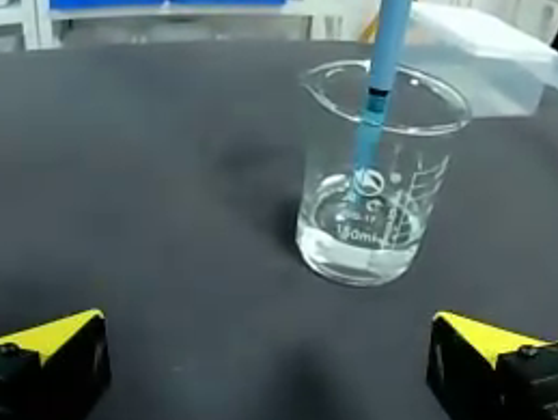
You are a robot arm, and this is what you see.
sensor-to-spot at 67,242 distance - 20.1 cm.
far object the spot at 126,5 vs the spot at 37,197 - The spot at 126,5.
the spot at 543,110 camera depth - 38.2 cm.
the spot at 67,242 to the spot at 37,197 straight line - 4.4 cm.
real distance the spot at 136,197 to the spot at 533,61 - 32.9 cm.
distance the spot at 543,110 to the spot at 309,231 - 32.2 cm.
closer to viewer the spot at 533,61 vs the spot at 309,231 - The spot at 309,231.
